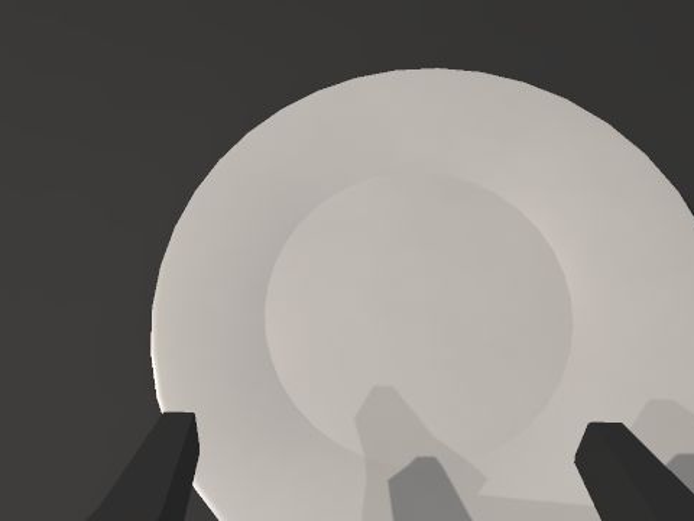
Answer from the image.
Prompt: What depth does the camera see the plate at x=435, y=307 at, in mm? No need to be exact.
Response: 202 millimetres

Prompt: From the camera, how far is the surface at x=135, y=280, in mm? No need to be exact.
Response: 225 millimetres

Prompt: how far away is the surface at x=135, y=280 from the plate at x=435, y=307
Give it in mm. No need to be exact.
Response: 136 millimetres

Prompt: Estimate the true distance between the surface at x=80, y=339 and the surface at x=188, y=112. Give it in mm. No need to be exact.
Response: 125 millimetres

Prompt: From this vantage point, how far off is the surface at x=152, y=501, in mm? No need to be exact.
Response: 91 millimetres

Prompt: Between the surface at x=268, y=44 and the surface at x=152, y=501, what's the distance, in mm? No need to be exact.
Response: 234 millimetres

Prompt: How far from the surface at x=581, y=405 is the surface at x=48, y=293, in mm? No need to be exact.
Response: 233 millimetres

Prompt: Range to the surface at x=48, y=293, in mm? No need to be exact.
Response: 229 millimetres

